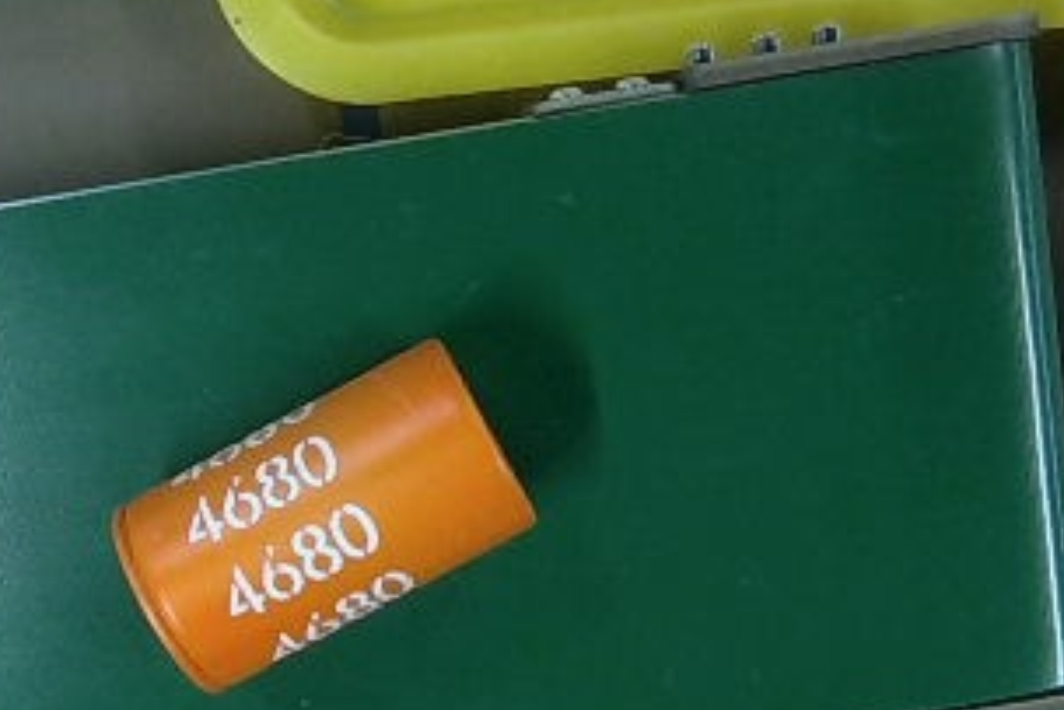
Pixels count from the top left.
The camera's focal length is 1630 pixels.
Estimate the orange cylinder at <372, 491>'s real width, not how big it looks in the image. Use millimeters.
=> 45
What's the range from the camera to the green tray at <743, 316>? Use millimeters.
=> 369
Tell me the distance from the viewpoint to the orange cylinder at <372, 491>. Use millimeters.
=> 339
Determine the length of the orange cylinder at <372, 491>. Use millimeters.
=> 81
